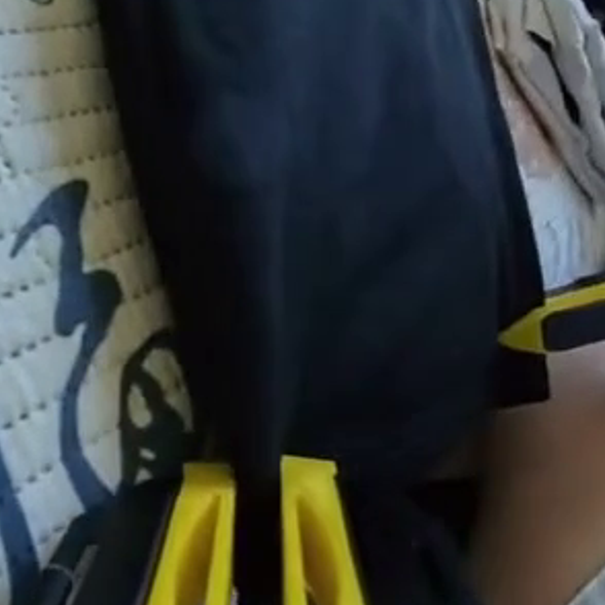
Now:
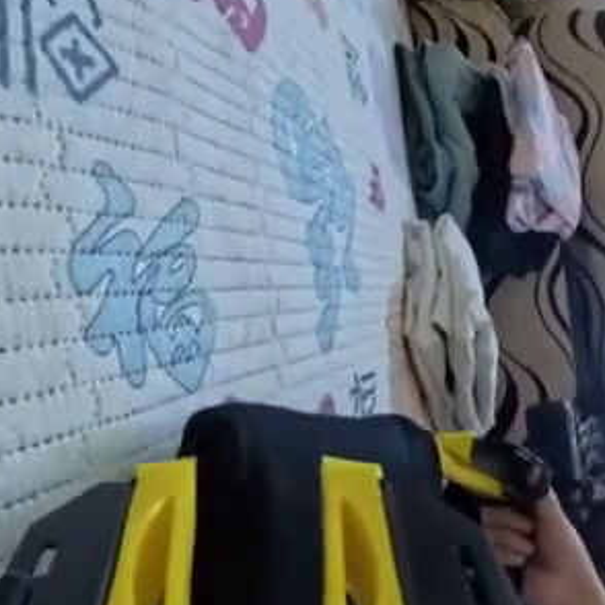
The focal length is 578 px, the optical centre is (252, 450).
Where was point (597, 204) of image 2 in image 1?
out of view
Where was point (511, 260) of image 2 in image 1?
out of view
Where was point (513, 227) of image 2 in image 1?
out of view
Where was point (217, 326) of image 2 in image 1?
out of view
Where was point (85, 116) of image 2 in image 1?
out of view
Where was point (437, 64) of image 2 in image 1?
out of view
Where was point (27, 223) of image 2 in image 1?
out of view
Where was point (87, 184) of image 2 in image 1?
out of view
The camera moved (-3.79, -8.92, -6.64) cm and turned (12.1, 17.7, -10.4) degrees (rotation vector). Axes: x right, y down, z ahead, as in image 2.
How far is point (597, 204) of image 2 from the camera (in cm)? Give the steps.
Match in image 1: out of view, so can't triangulate
Estimated depth ≈ 88.8 cm
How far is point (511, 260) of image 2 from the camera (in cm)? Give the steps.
Match in image 1: out of view, so can't triangulate
Estimated depth ≈ 85.4 cm
